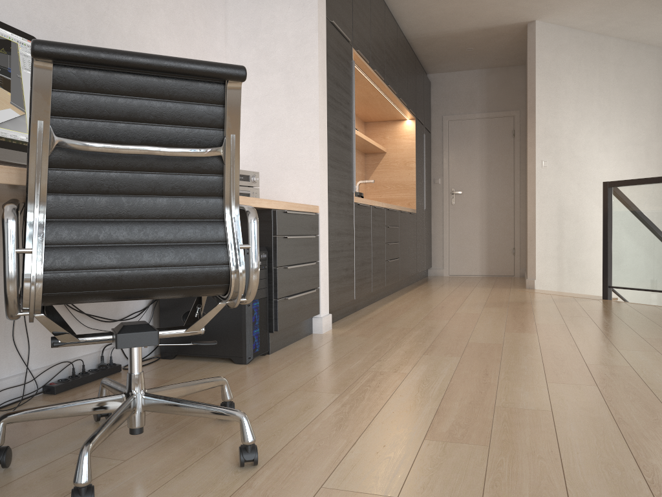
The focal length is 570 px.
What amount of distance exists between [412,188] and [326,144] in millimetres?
3213

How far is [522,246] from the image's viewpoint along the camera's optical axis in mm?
7358

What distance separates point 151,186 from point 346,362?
1.47 meters

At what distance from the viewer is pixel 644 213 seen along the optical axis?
457cm

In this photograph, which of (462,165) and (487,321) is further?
(462,165)

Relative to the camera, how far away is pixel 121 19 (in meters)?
2.59

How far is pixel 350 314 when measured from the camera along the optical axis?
413cm

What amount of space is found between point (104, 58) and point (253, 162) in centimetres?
226

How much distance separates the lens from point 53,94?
1.24 meters

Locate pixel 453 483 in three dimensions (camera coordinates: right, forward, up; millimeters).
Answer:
(287, 1345, -550)

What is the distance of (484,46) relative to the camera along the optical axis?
6534mm

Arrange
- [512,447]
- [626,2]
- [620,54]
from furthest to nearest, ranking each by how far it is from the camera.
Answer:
[620,54] → [626,2] → [512,447]

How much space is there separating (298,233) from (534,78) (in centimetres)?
388

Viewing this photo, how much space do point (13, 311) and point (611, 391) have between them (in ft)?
6.42

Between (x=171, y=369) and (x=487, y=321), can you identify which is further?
(x=487, y=321)

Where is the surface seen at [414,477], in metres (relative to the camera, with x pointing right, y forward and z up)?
(0.20, 1.38, -0.55)

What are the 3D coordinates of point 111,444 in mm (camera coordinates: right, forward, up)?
(-619, 1617, -552)

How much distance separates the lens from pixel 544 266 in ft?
19.2

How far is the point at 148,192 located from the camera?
1.39 metres

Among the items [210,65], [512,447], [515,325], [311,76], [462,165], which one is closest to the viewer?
[210,65]

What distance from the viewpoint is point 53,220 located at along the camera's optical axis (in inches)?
51.6

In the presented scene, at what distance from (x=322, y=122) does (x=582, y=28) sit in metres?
4.04

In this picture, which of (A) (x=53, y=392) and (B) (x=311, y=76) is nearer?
(A) (x=53, y=392)
